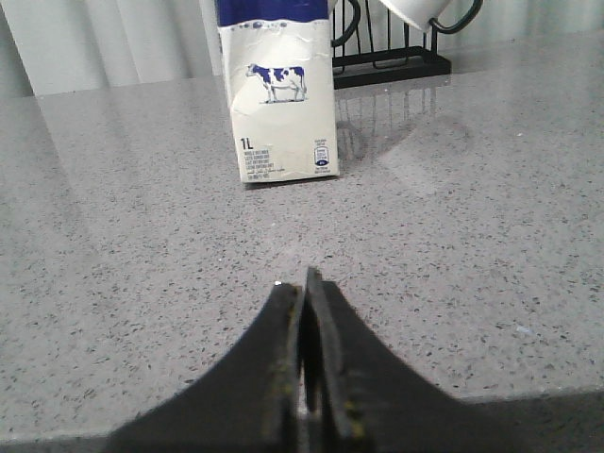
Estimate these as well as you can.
[request] Report the depth value at pixel (x=150, y=257). Tell me briefly.
[reply] Approximately 10.9 in.
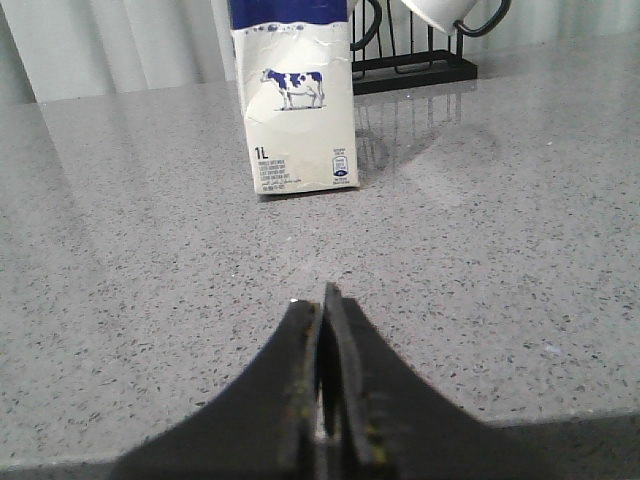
[request] Report the depth value at the milk seen at (x=294, y=110). Tell me briefly.
[reply] Approximately 12.4 in.
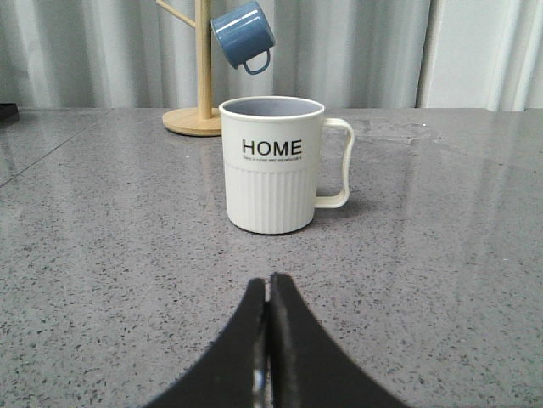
[request] Report the depth value at the cup seen at (x=272, y=166). Tell me briefly.
[reply] Approximately 12.1 in.
